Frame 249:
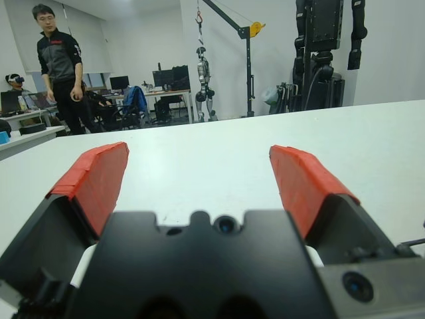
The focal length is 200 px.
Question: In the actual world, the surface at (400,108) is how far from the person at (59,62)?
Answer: 2.48 m

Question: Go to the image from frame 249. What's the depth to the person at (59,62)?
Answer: 1.90 m

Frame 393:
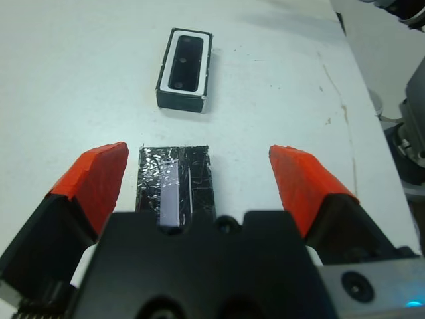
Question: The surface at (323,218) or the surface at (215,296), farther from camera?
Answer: the surface at (323,218)

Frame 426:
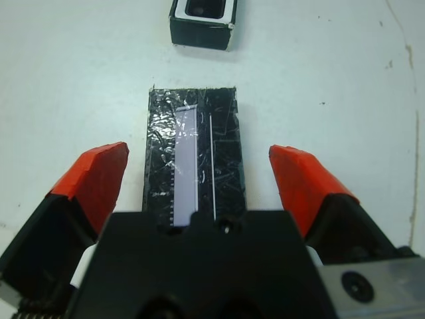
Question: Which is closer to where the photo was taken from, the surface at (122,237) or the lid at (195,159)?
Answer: the surface at (122,237)

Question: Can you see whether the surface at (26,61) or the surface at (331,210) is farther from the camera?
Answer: the surface at (26,61)

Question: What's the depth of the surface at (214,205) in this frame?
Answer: 0.12 m

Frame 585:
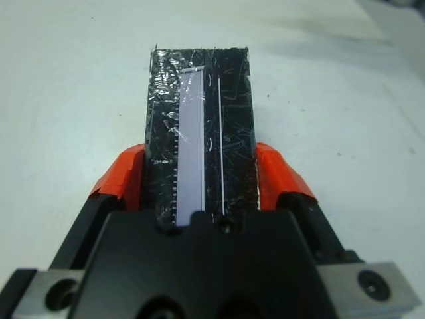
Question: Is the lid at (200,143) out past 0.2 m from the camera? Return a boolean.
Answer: false

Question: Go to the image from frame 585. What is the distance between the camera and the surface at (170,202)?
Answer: 0.11 m

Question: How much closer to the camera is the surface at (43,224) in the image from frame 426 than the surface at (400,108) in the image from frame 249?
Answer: 0.44 m

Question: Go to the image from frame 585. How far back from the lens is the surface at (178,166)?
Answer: 0.11 m

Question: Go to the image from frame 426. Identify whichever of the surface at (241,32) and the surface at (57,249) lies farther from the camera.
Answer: the surface at (241,32)

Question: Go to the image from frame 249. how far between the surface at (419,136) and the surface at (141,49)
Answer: 4.99 m

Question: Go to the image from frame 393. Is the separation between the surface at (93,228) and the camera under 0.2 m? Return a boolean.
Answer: true

